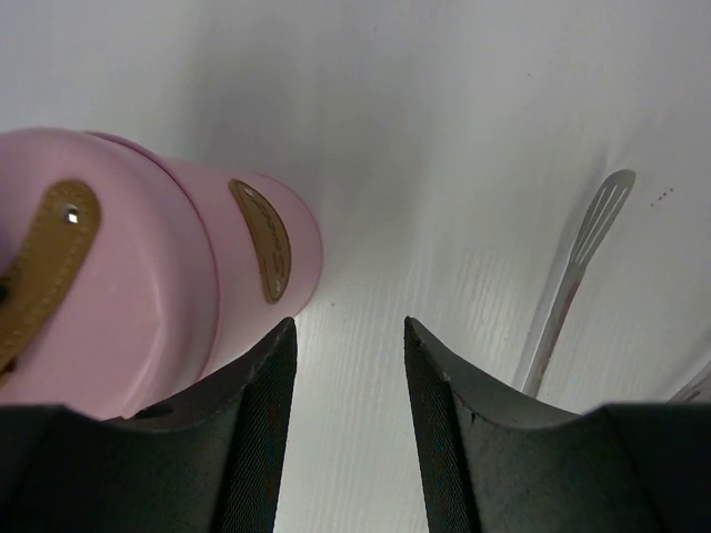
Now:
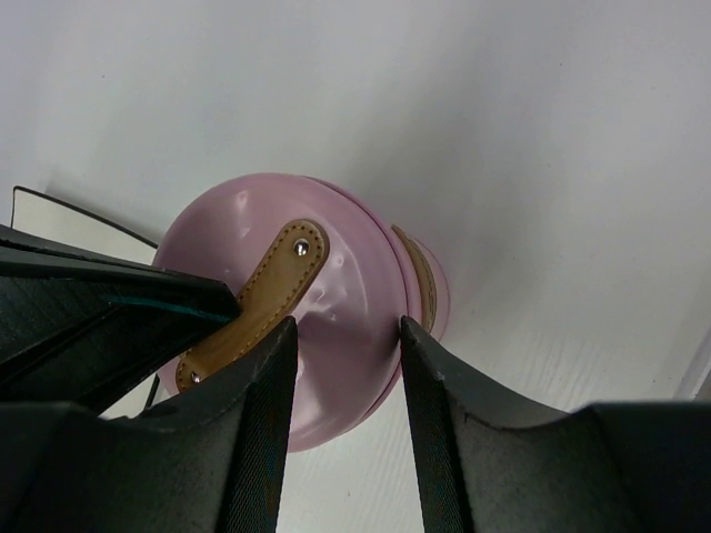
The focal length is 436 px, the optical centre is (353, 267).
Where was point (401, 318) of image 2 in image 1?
moved
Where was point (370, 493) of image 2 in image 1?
hidden
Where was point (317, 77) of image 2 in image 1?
[123, 66]
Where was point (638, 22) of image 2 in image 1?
out of view
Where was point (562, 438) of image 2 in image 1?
on the gripper
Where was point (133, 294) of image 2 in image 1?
moved
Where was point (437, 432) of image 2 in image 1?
on the gripper
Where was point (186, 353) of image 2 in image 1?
moved
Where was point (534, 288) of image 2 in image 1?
[387, 268]
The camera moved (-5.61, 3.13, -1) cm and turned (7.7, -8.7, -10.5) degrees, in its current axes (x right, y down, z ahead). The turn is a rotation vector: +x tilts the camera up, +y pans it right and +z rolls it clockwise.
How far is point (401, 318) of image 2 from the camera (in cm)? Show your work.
In image 1: it moved, so can't triangulate
Estimated depth ≈ 14.8 cm
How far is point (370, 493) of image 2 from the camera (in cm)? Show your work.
In image 1: hidden, so can't triangulate
Estimated depth ≈ 30.2 cm
